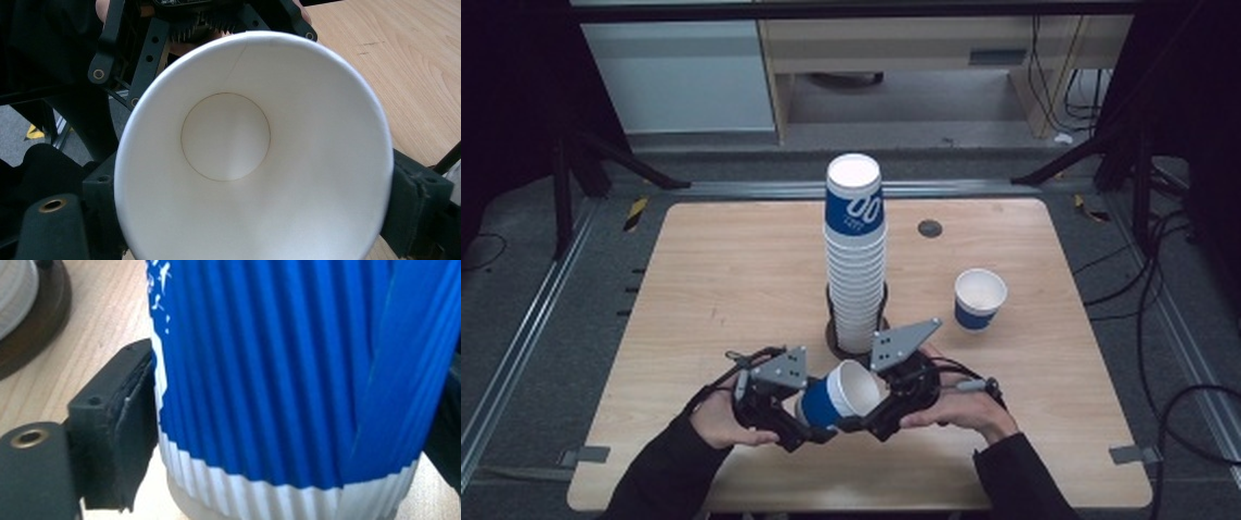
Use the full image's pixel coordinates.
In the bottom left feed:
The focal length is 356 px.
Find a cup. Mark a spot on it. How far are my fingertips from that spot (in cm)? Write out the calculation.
Where the fingertips would meet: pixel (275, 363), depth ~ 11.4 cm
Cup: pixel (283, 326), depth ~ 5.1 cm
Ahead = object depth - fingertip depth = 5.1 - 11.4 = -6.3 cm
Right of the fingertips ~ -0.4 cm
Down from the fingertips ~ -0.9 cm
Distance = sqrt(ahead**2 + right**2 + down**2) = sqrt((-6.3)**2 + (-0.4)**2 + (-0.9)**2) = 6.4 cm
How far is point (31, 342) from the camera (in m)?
0.175
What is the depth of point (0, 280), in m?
0.157
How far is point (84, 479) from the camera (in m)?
0.068
